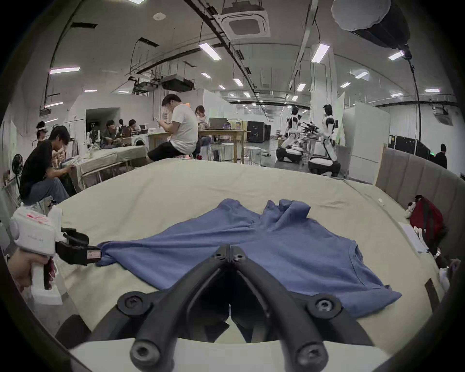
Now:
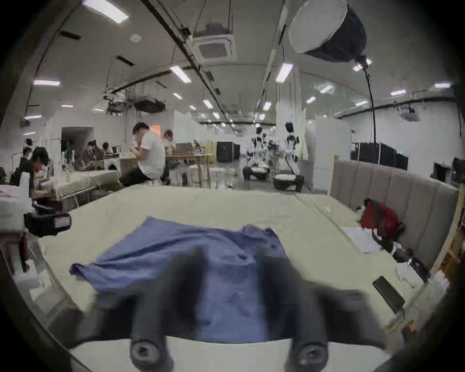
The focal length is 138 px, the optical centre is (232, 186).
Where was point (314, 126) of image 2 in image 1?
[353, 111]
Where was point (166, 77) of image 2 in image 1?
[194, 56]
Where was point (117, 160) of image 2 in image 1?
[145, 136]
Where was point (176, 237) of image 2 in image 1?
[228, 222]
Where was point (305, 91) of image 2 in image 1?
[340, 75]
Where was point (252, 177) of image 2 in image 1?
[286, 159]
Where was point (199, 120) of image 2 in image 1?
[229, 99]
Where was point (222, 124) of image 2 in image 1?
[253, 104]
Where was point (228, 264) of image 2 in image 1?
[310, 264]
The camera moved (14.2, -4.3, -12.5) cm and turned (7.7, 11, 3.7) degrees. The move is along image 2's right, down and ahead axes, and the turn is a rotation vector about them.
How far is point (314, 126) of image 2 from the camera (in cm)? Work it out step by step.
Match in image 1: (353, 111)
Lens distortion: too large to triangulate
Depth ~ 268.8 cm
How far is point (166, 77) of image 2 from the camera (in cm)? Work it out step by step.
Match in image 1: (194, 56)
Lens distortion: too large to triangulate
Depth ~ 522.9 cm
